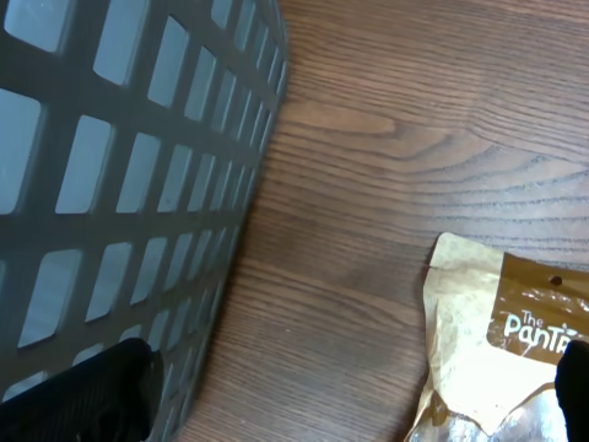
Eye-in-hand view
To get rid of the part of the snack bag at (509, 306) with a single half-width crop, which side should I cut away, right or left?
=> right
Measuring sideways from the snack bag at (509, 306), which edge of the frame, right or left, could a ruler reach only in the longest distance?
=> left
